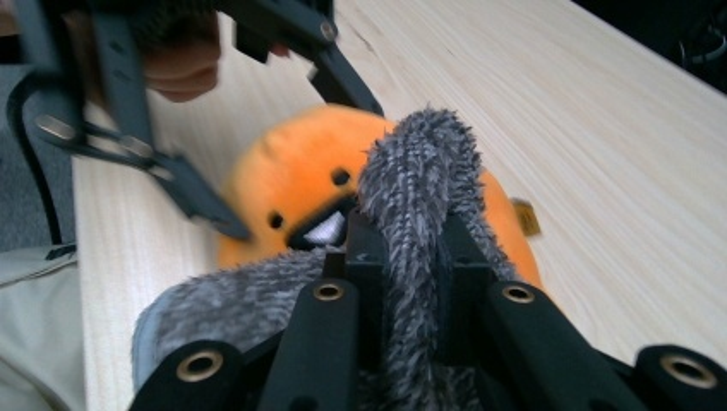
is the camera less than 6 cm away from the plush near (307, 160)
no
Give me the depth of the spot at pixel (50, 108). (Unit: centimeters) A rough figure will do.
Close to 11 cm.
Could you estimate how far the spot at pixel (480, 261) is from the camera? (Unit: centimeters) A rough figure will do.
About 7 cm.
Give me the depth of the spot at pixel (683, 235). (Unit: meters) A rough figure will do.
Maybe 0.27 m.
